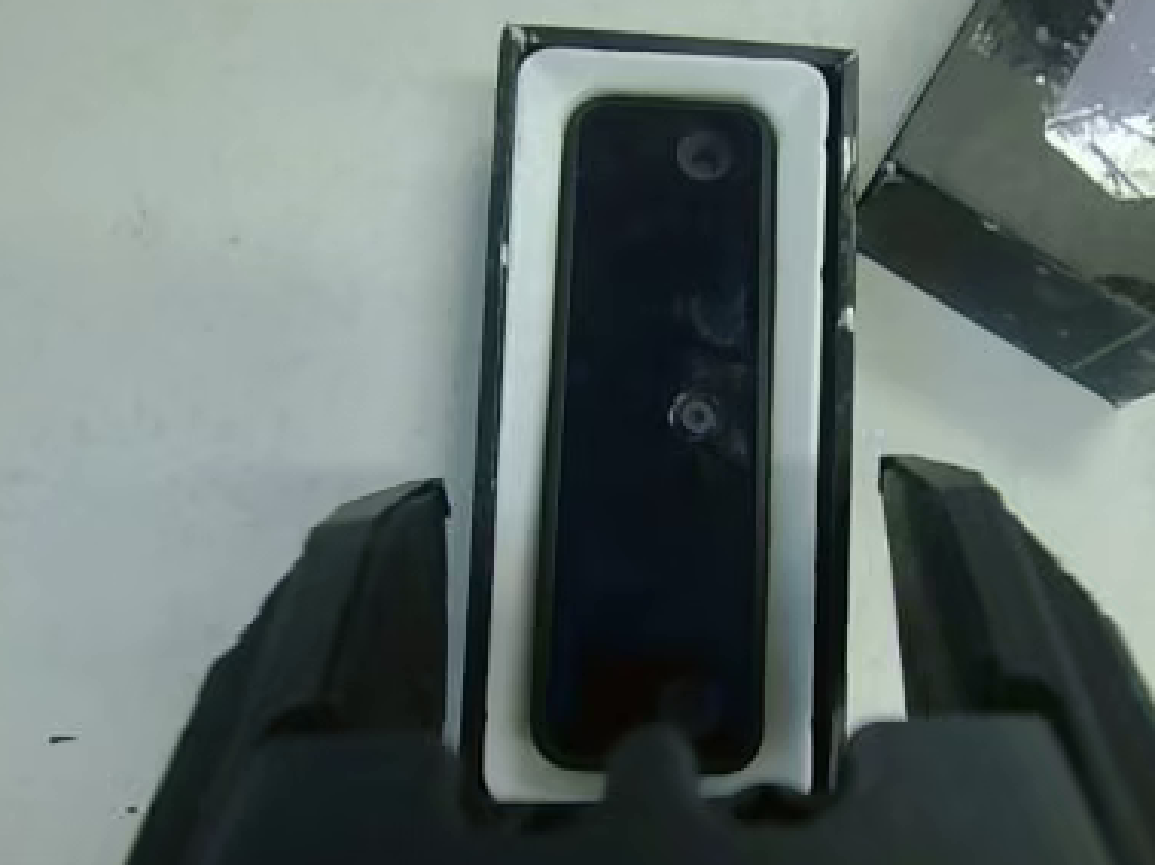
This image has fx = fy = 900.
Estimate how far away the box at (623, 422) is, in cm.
12.0
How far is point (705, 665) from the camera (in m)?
0.117
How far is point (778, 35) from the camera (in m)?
0.147
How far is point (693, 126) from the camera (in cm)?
12.3
